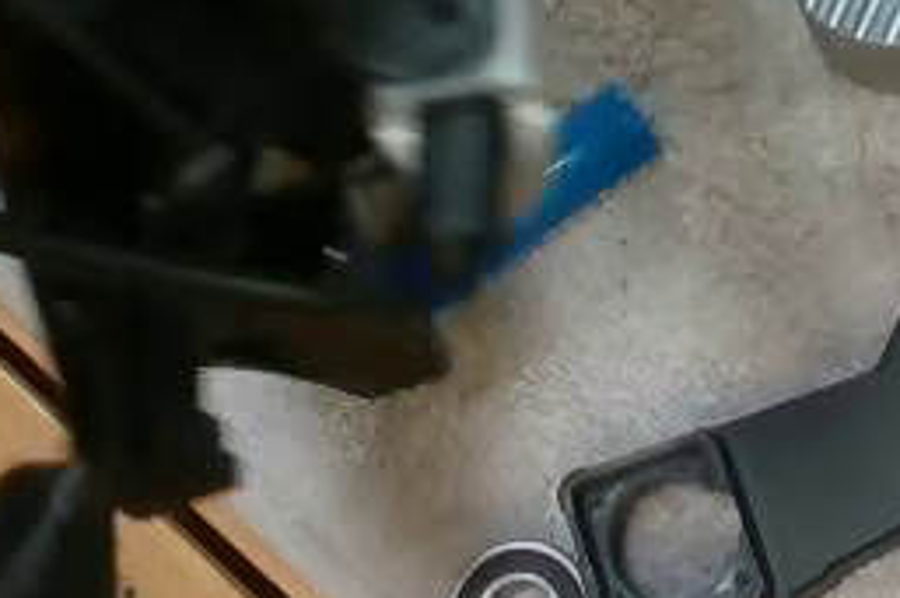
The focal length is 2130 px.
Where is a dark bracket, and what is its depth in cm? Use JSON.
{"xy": [845, 470], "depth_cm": 40.5}
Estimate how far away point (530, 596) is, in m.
0.42
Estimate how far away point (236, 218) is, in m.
0.32
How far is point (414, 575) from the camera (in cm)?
43.8
